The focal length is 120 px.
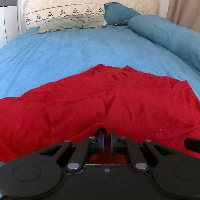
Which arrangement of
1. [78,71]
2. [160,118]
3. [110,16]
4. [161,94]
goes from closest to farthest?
[160,118]
[161,94]
[78,71]
[110,16]

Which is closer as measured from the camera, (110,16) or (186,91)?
(186,91)

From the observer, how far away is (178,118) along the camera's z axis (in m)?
0.190

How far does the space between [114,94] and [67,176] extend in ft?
0.646

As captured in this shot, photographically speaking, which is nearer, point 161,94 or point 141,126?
point 141,126

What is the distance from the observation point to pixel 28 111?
184mm

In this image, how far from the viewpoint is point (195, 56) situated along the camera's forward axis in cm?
35.8

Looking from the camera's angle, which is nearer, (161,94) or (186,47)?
(161,94)

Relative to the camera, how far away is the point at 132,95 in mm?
235

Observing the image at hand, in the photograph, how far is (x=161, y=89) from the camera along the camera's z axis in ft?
0.836

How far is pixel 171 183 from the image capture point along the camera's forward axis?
0.119 ft

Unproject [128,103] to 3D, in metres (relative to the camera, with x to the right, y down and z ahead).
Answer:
(0.055, 0.007, 0.217)

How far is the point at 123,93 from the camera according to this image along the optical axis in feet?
0.783

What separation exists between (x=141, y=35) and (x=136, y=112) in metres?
0.815

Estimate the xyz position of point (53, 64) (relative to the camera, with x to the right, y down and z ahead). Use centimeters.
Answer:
(-15.1, -11.4, 33.8)

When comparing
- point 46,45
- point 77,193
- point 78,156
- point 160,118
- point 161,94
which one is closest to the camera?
point 77,193

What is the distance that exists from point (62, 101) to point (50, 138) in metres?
0.083

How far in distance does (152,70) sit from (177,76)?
0.102 meters

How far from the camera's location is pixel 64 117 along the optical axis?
18.5cm

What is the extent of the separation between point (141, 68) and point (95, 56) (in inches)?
6.65

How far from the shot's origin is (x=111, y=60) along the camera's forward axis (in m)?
0.368

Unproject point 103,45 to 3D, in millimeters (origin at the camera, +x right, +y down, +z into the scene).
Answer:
(14, -254, 493)

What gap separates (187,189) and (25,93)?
0.997 ft
